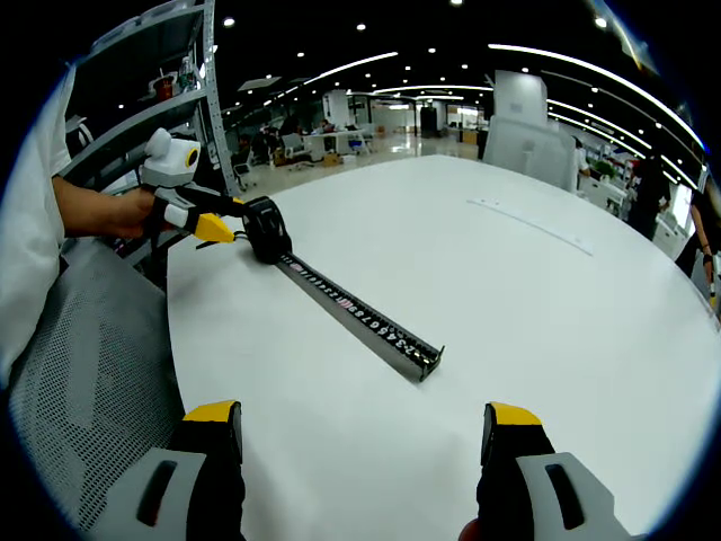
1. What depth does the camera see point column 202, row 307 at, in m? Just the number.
0.259
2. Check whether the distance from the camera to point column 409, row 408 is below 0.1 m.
No.
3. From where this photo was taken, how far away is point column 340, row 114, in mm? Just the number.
4875
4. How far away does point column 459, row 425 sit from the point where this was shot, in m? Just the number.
0.131
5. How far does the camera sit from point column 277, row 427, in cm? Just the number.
13.9
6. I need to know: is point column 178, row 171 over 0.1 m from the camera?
Yes.
